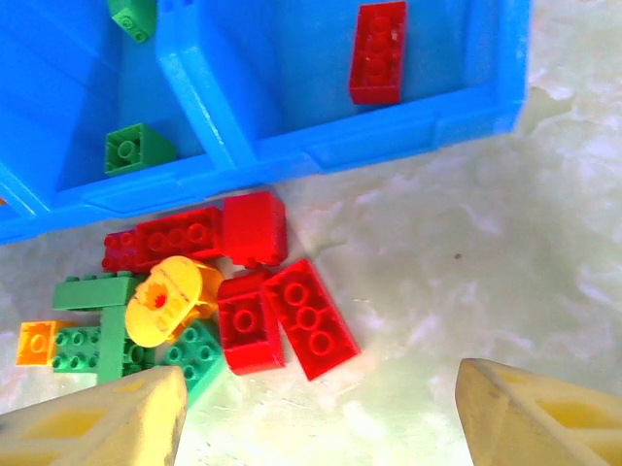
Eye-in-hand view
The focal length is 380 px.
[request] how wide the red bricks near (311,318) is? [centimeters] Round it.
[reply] about 3 cm
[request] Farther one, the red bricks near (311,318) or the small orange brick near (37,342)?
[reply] the small orange brick
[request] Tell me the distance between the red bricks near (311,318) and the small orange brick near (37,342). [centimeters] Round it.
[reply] about 22 cm
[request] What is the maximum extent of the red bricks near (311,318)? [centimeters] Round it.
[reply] about 6 cm
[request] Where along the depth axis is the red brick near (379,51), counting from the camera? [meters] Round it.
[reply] about 0.25 m
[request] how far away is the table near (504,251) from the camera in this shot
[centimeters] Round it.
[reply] about 22 cm
